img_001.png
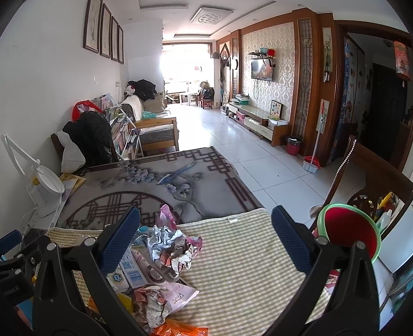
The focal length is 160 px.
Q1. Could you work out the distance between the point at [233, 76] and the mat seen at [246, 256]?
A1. It's about 4.42 m.

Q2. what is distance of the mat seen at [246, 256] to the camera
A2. Close to 0.33 m.

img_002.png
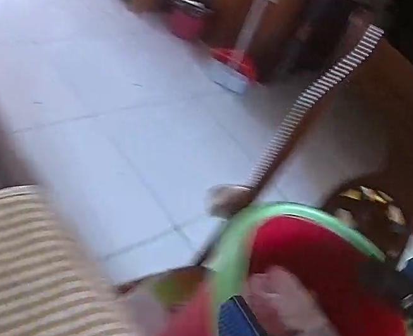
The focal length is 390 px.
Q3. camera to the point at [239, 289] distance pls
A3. About 0.27 m from the camera.

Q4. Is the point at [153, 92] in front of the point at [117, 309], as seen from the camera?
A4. No.

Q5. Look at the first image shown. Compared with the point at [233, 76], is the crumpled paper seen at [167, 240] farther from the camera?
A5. No.

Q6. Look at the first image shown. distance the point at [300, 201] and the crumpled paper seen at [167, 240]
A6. approx 1.56 m

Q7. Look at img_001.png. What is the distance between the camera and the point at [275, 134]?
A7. Its depth is about 2.43 m.

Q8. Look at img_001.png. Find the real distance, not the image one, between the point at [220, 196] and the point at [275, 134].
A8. It's about 2.30 m.

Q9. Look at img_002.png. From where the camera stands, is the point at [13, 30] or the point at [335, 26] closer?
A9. The point at [13, 30] is nearer the lens.

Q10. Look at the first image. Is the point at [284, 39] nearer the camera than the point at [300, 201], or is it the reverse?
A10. The point at [300, 201] is nearer the lens.

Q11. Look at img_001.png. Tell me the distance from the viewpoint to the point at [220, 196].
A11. The camera is 0.51 m from the point at [220, 196].

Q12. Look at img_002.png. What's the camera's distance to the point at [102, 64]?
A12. I'd say 1.82 m.

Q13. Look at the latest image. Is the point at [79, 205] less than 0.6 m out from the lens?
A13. No.

